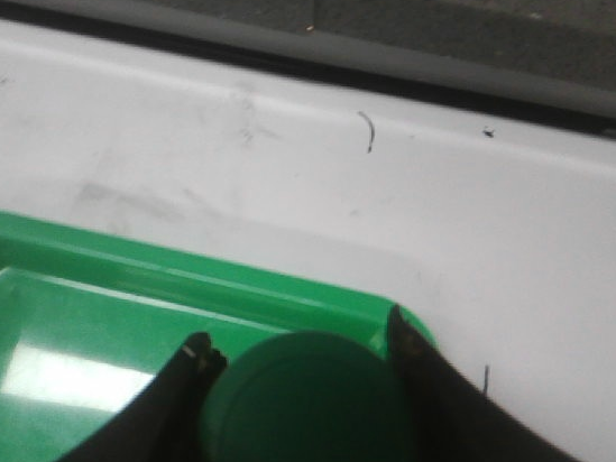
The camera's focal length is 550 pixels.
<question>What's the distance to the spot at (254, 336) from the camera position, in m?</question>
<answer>0.286 m.</answer>
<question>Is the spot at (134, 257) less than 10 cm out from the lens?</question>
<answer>No.</answer>
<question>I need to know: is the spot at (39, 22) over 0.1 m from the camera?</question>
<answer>Yes.</answer>
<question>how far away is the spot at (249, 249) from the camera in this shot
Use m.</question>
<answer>0.301 m.</answer>
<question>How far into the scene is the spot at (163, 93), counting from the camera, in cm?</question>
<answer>32.8 cm.</answer>
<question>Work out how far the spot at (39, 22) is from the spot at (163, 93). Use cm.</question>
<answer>9.3 cm.</answer>
